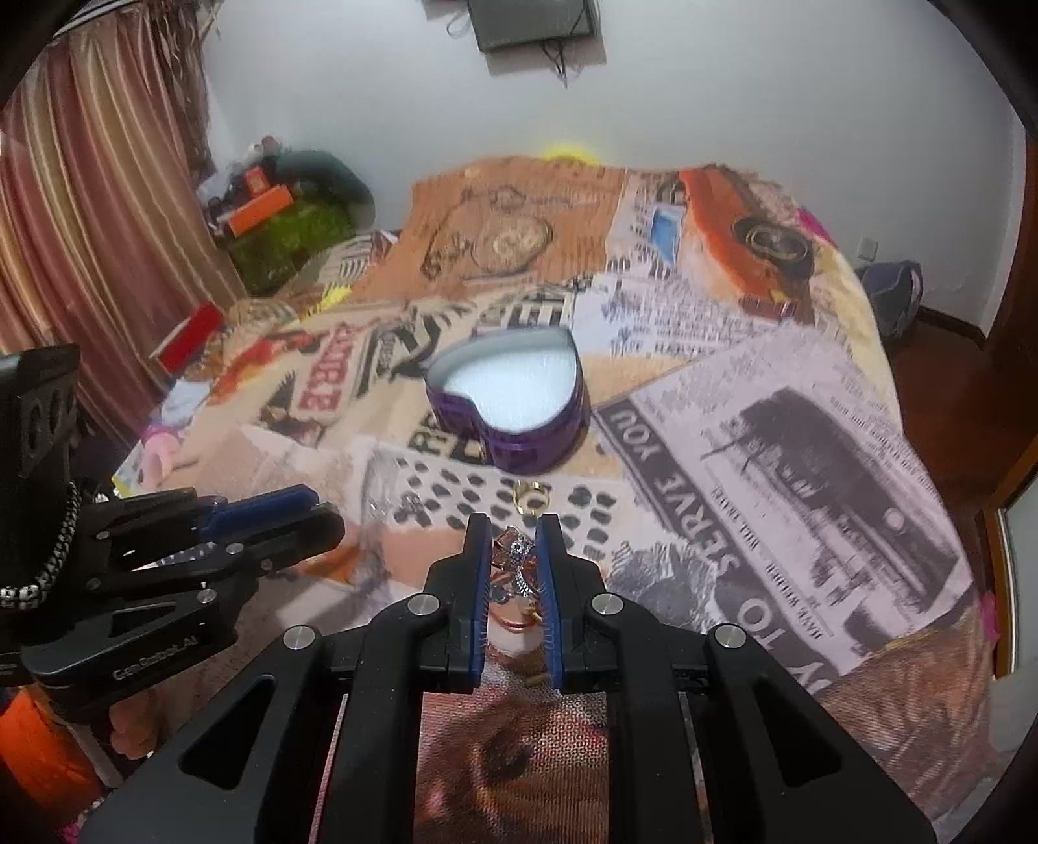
Operator: 71 millimetres of clearance, enough for the purple heart-shaped tin seen at (513,391)?
a) Yes
b) No
Robot: b
Operator: Tell me how far into the scene the purple heart-shaped tin seen at (513,391) sits, measured from the camera.
a) 458 millimetres
b) 241 millimetres
c) 872 millimetres
d) 126 millimetres
Robot: b
Operator: Compute the depth of the orange box seen at (276,200) in camera coordinates.
a) 2264 millimetres
b) 1186 millimetres
Robot: b
